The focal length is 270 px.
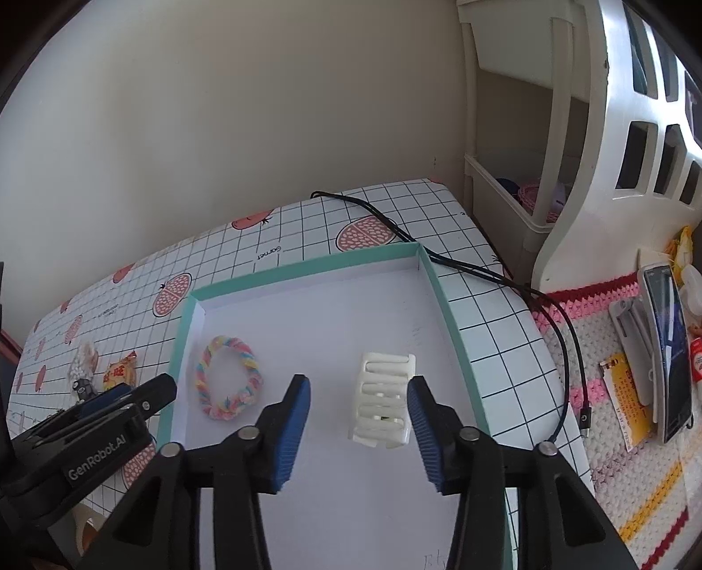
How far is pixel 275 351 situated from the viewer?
0.213m

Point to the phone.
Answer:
(668, 348)

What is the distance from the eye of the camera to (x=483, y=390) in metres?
0.166

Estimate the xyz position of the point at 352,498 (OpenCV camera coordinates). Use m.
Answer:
(0.000, 0.132, 0.132)

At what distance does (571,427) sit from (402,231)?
24.0 cm

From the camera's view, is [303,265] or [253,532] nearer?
[253,532]

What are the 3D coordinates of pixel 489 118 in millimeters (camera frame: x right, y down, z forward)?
(216, -273, 335)

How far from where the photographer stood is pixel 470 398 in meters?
0.147

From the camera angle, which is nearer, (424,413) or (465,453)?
(465,453)

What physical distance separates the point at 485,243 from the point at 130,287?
1.680ft

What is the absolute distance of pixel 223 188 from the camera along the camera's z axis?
1.353 ft

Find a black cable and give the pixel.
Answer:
[578,343]

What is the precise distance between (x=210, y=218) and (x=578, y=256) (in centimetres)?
53.5

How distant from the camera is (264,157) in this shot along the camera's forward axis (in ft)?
1.266

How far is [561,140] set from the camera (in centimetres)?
17.0

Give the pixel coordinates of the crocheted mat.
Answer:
(602, 429)

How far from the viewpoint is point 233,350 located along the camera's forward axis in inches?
8.59

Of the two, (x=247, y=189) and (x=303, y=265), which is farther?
(x=247, y=189)

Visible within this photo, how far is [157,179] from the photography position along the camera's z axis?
36.5cm

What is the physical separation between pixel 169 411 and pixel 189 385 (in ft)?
0.117
